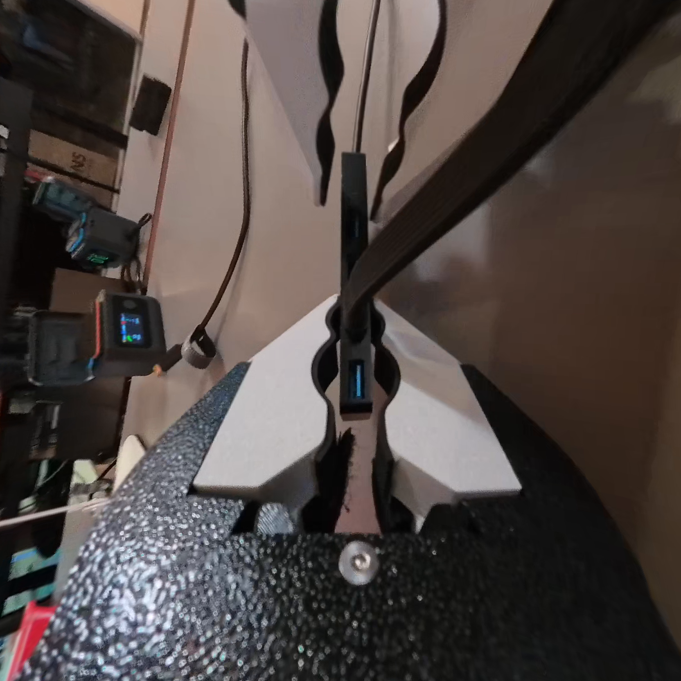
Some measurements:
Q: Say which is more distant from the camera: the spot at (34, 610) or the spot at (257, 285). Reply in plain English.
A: Seen from the camera, of the spot at (34, 610) and the spot at (257, 285) the further one is the spot at (257, 285).
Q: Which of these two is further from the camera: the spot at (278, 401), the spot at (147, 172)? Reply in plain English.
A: Comparing the spot at (147, 172) and the spot at (278, 401), the more distant object is the spot at (147, 172).
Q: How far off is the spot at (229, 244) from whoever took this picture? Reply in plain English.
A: In this image, the depth of the spot at (229, 244) is roughly 266 mm.
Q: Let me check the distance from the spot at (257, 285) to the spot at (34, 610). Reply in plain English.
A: A straight line from the spot at (257, 285) to the spot at (34, 610) would be 188 mm long.
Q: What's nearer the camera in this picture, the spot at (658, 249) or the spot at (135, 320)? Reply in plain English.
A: Between the spot at (658, 249) and the spot at (135, 320), the one more in the foreground is the spot at (658, 249).
